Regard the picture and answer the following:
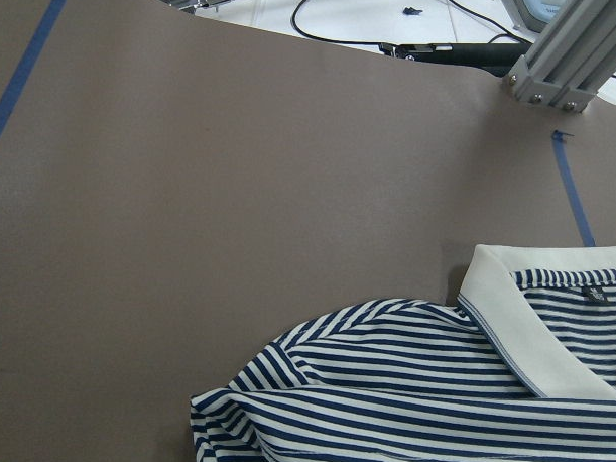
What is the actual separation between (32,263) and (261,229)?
0.123 meters

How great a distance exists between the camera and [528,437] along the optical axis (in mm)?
232

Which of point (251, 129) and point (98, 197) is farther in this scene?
point (251, 129)

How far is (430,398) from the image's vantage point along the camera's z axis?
0.238 m

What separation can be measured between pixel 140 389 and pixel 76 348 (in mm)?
38

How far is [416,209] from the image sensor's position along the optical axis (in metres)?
0.320

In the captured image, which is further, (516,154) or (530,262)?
(516,154)

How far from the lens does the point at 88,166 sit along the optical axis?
0.280 meters

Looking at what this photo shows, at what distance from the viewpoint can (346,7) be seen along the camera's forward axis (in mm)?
614

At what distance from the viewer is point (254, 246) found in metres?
0.277

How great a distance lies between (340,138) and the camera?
0.338 metres

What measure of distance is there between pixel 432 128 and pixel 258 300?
0.200 m

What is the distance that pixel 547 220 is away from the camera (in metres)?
0.343

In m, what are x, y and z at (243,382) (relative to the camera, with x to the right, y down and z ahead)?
(-0.032, 0.074, 0.229)

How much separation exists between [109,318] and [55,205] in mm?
75

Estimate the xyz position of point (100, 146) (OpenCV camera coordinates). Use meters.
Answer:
(-0.128, -0.052, 0.289)

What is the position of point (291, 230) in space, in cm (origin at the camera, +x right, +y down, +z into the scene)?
(-1.0, 0.0, 28.8)

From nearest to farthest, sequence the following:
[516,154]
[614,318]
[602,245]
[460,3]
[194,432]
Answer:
[194,432] → [614,318] → [602,245] → [516,154] → [460,3]

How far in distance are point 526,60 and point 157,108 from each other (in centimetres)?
29.8

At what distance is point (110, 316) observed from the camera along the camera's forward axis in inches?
9.38

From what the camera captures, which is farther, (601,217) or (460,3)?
(460,3)

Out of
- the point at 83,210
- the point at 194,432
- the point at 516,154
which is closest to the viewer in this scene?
the point at 194,432

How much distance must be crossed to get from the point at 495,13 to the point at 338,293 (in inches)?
23.77
